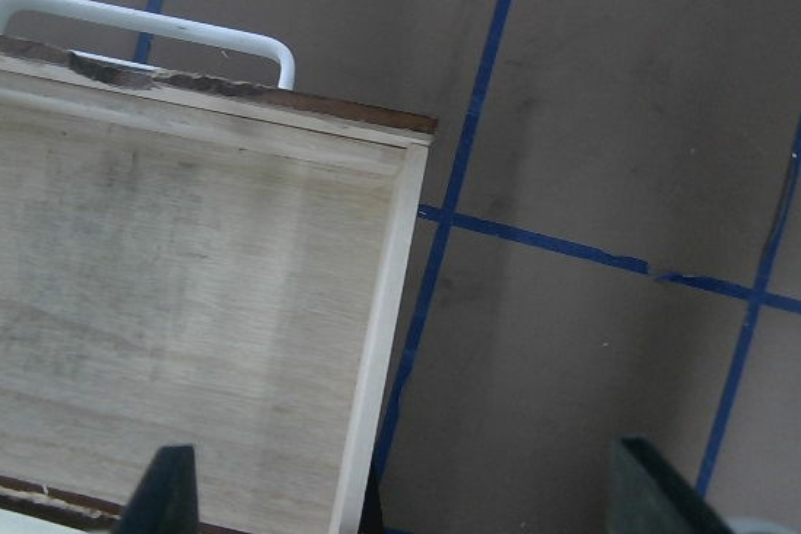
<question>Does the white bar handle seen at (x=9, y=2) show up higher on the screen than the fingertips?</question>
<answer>Yes</answer>
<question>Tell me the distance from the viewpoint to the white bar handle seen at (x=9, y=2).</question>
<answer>Around 35.0 centimeters</answer>
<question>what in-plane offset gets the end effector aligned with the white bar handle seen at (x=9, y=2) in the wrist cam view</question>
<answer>Left 18.9 centimeters and up 14.5 centimeters</answer>
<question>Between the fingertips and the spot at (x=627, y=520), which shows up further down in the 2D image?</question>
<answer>The spot at (x=627, y=520)</answer>
